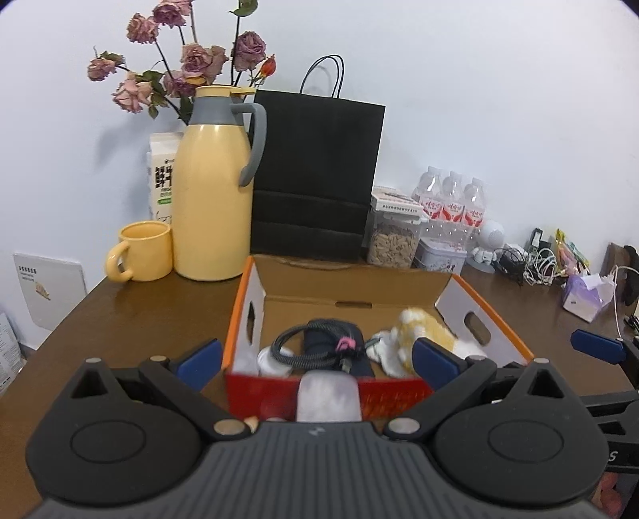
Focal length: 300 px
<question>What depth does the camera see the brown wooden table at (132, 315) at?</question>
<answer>About 35.7 centimeters from the camera.</answer>
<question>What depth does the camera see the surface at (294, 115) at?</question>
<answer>About 51.6 centimeters from the camera.</answer>
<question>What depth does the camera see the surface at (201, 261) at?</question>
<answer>About 45.5 centimeters from the camera.</answer>
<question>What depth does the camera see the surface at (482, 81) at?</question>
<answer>About 56.1 centimeters from the camera.</answer>
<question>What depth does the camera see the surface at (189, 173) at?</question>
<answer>About 40.1 centimeters from the camera.</answer>
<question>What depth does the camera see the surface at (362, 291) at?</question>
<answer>About 46.1 centimeters from the camera.</answer>
